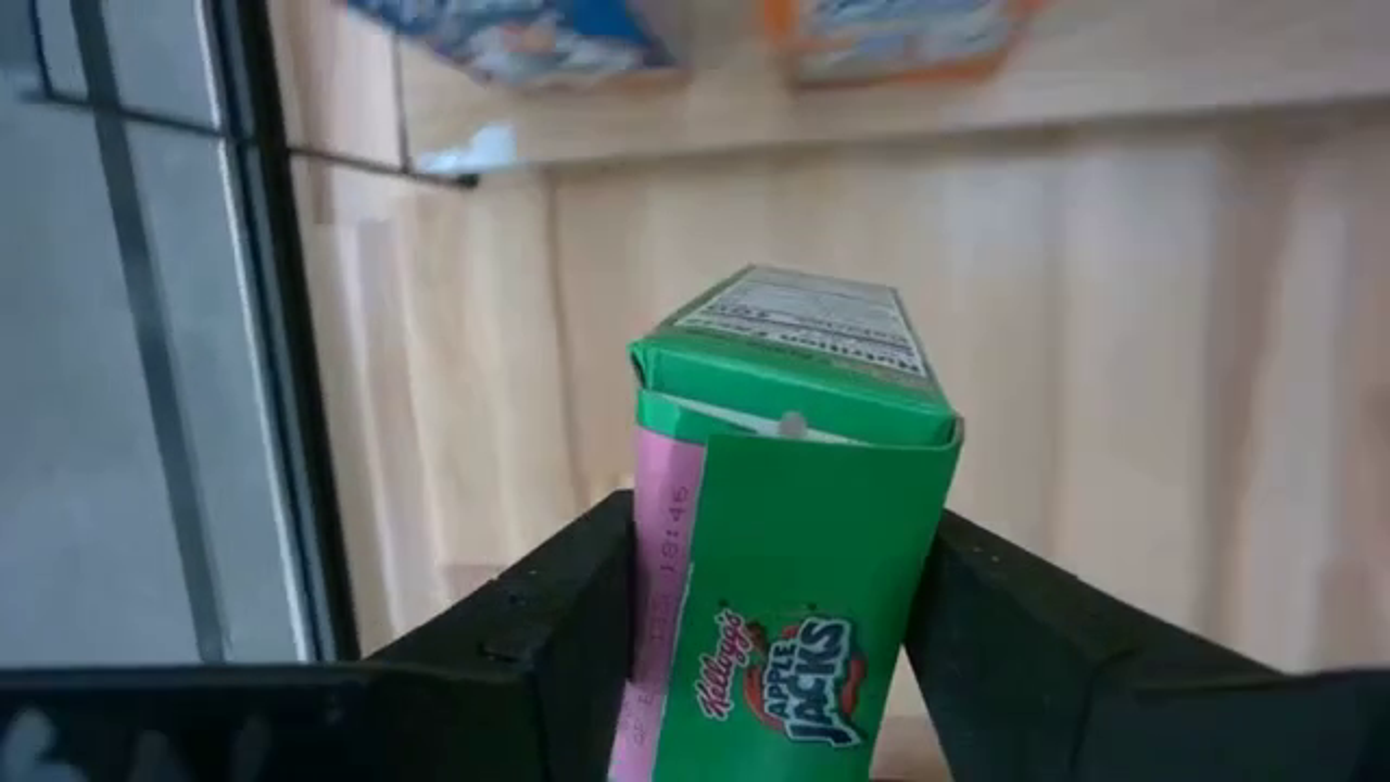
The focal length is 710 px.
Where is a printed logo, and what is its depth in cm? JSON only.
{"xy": [804, 670], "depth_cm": 8.6}
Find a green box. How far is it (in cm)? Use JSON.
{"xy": [789, 392], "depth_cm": 8.0}
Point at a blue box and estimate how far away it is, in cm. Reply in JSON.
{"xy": [528, 44], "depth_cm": 21.0}
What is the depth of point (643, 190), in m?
0.311
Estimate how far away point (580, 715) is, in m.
0.072
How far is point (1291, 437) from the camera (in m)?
0.270
